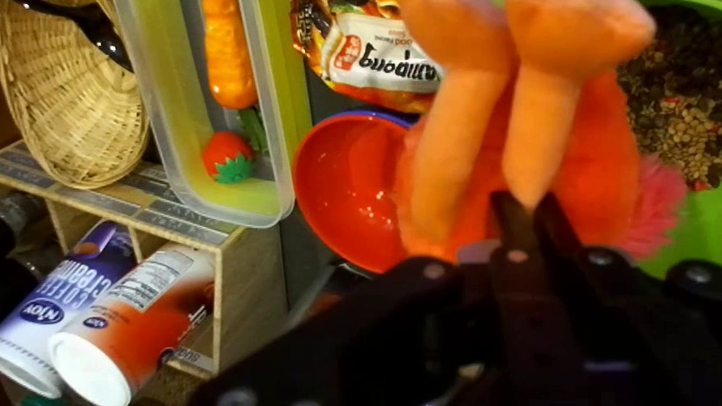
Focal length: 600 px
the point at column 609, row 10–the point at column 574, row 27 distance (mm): 8
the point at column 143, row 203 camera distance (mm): 550
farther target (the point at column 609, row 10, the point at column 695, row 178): point at column 695, row 178
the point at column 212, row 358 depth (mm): 562
